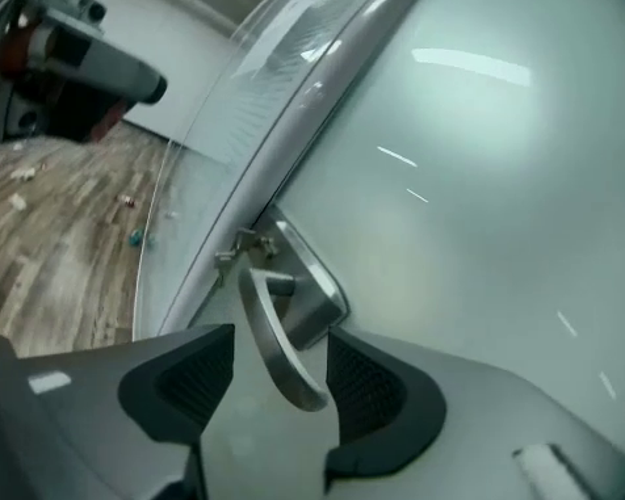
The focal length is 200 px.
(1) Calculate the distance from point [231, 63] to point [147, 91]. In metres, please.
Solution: roughly 1.099 m
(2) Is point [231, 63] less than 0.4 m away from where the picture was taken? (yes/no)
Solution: no
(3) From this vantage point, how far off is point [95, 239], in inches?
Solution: The depth is 31.7 in.
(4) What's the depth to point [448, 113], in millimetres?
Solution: Approximately 129 mm.
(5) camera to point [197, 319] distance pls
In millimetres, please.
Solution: Estimated at 322 mm.
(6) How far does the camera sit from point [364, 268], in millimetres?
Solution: Depth: 163 mm.
